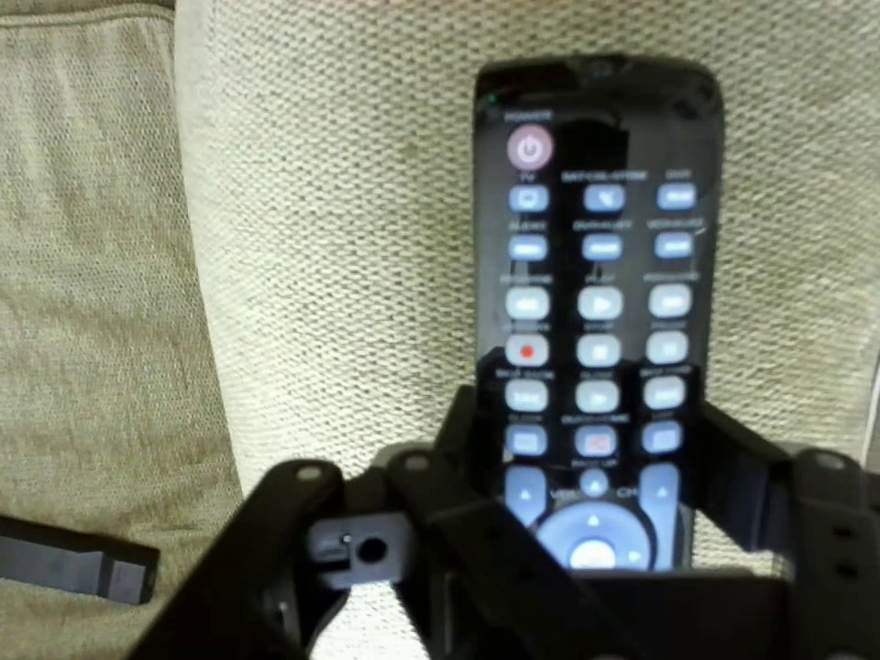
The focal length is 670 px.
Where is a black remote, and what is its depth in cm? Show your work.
Location: (599, 126)
Edges: (476, 313), (709, 313)
Span in the image = 709 - 476 = 233 px
Actual span ≈ 4.8 cm
Depth = focal length · actual span / span in the image = 670 · 4.8 / 233 = 13.8 cm
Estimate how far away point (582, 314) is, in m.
0.137
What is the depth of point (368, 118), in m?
0.189
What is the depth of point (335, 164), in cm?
19.8
